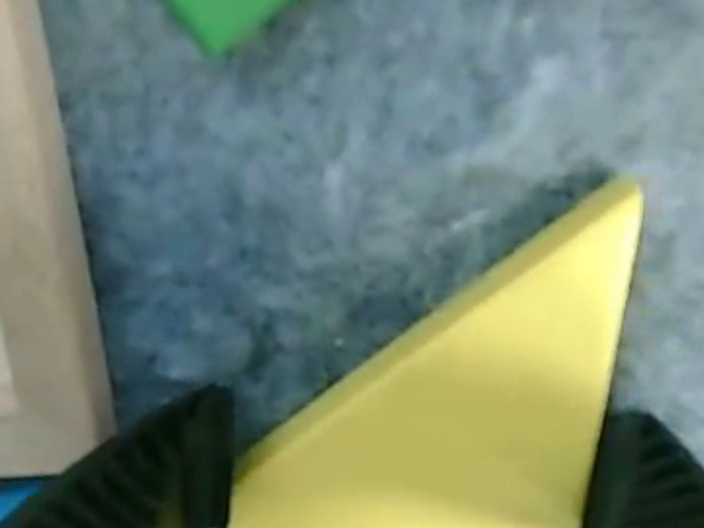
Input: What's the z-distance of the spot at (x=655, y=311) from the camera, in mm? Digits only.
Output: 111
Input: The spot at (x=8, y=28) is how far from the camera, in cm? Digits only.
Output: 9.2
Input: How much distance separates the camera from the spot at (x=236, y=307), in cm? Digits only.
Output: 11.1
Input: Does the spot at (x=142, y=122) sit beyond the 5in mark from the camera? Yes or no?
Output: No
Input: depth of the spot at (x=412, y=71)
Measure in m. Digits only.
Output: 0.101
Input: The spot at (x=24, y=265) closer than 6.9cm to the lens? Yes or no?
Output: No
